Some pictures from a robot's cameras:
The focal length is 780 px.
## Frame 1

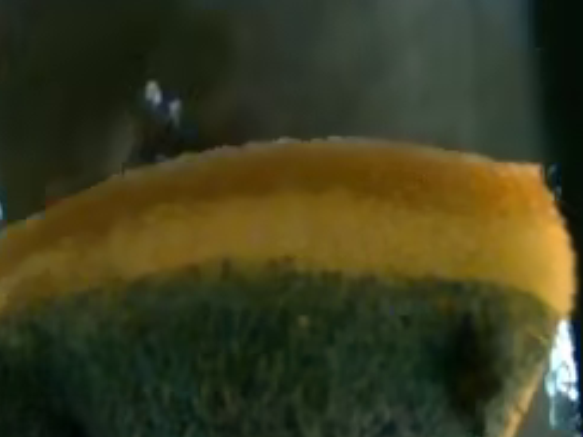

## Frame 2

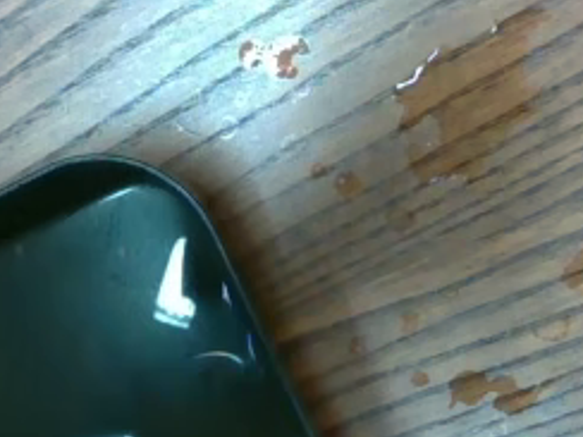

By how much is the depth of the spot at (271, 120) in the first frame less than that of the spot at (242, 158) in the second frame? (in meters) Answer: 0.042 m
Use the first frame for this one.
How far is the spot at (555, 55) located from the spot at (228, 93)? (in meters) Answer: 0.069 m
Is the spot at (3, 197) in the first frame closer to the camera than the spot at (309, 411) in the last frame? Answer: yes
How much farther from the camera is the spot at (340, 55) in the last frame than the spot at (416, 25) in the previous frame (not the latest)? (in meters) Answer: 0.034 m
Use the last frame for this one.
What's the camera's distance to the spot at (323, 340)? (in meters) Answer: 0.206 m
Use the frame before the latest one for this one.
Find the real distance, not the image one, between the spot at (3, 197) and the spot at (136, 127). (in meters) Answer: 0.029 m
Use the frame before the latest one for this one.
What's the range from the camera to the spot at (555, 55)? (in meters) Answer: 0.165 m
